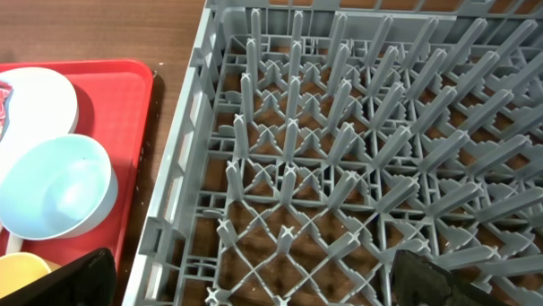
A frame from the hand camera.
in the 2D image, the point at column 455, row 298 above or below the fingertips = below
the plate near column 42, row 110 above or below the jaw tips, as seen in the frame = above
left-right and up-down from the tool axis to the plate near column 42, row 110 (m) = 0.299 to the left, 0.039 down
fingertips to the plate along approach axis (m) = 0.321
